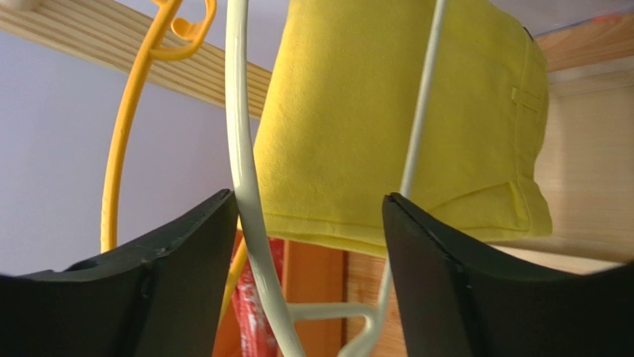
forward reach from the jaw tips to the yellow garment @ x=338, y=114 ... 8.0cm
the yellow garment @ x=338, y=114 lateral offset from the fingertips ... right 1.8cm
